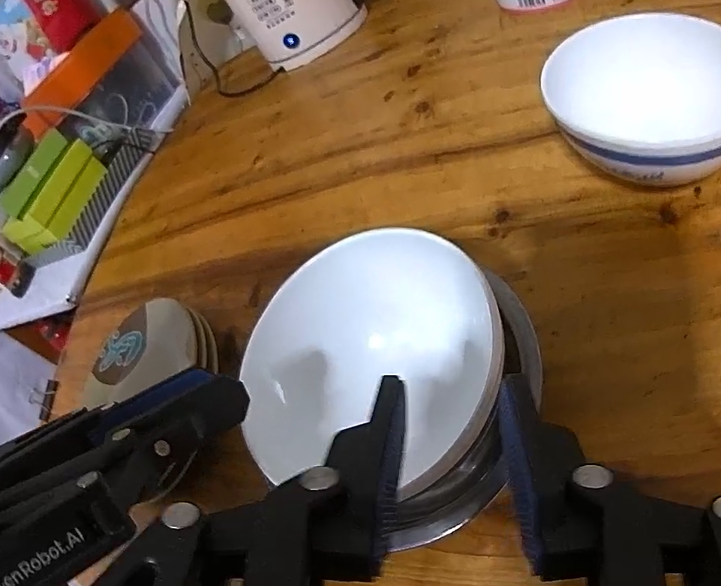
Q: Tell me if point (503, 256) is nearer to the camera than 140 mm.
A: no
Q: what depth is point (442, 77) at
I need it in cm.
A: around 34.7 cm
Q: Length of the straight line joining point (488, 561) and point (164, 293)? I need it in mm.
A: around 341 mm
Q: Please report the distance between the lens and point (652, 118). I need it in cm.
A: around 19.4 cm
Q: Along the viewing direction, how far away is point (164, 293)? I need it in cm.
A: around 39.2 cm
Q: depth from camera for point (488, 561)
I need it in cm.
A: around 15.8 cm
